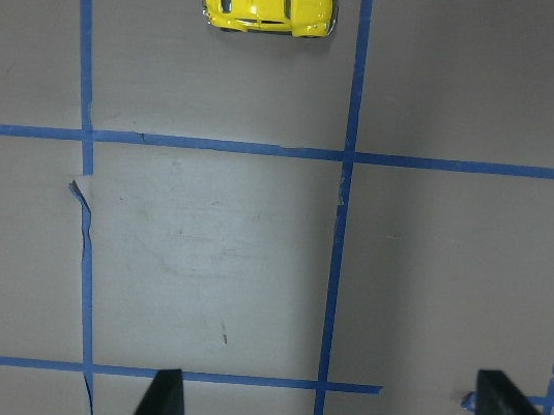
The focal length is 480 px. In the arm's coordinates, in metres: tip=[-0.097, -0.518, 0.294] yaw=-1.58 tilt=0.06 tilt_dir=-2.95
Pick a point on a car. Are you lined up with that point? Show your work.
Car: at (248, 2)
Going straight down, the gripper lands at: (299, 213)
Error right in the image ≈ -0.039 m
Error up in the image ≈ 0.182 m
Image right, in the arm's axes = (cos(yaw), sin(yaw)) = (cos(-1.58), sin(-1.58)) = (-0.009, -1.000)
Image up, in the arm's axes = (-sin(yaw), cos(yaw)) = (1.000, -0.009)
Move = error right * image right + error up * image up = -0.039 * (-0.009, -1.000) + 0.182 * (1.000, -0.009) = (0.182, 0.037) m
New position = tip + move = (-0.097, -0.518) + (0.182, 0.037) = (0.085, -0.481) m
Distance to move = sqrt(0.182^2 + 0.037^2) = 0.186 m
Lined up (within 0.02 m)? 0.186 >= 0.02, so no
